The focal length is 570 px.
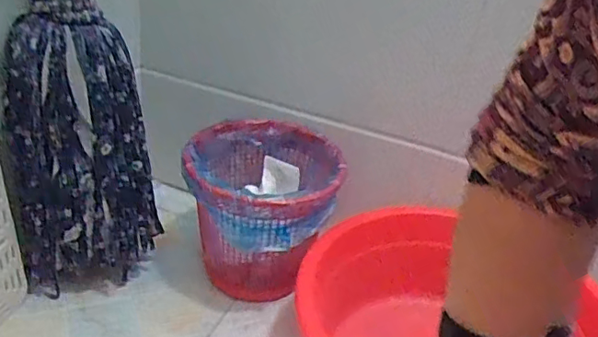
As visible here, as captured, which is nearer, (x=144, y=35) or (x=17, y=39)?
(x=17, y=39)

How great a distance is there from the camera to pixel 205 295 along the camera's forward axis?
965 millimetres

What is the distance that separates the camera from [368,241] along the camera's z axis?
92.4cm

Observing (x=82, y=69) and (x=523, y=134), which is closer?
(x=523, y=134)

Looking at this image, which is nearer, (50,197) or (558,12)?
(558,12)

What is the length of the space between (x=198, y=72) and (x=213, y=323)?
1.453ft

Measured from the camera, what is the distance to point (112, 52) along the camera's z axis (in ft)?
2.516

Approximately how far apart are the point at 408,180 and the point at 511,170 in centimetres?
68.3

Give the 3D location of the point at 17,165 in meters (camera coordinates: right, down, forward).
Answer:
(-0.386, -0.004, 0.778)

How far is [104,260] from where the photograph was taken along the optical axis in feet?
2.891

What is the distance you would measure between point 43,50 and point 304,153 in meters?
0.457

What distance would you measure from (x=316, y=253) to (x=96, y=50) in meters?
0.420

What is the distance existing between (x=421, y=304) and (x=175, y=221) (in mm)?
497

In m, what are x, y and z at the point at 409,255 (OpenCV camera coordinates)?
(0.188, 0.147, 0.958)

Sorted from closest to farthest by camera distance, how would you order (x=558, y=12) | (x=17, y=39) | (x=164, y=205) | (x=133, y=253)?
(x=558, y=12) → (x=17, y=39) → (x=133, y=253) → (x=164, y=205)

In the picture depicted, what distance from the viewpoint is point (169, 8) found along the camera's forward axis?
87.6 centimetres

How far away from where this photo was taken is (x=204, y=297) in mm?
960

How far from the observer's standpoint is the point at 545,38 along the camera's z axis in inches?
10.66

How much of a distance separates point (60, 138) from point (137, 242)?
0.761 feet

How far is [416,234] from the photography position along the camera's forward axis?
960 millimetres

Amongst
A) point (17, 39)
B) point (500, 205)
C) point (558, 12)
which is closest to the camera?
point (558, 12)

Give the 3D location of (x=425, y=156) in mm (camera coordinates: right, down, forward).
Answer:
(219, -21, 978)

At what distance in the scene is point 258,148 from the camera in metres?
1.012
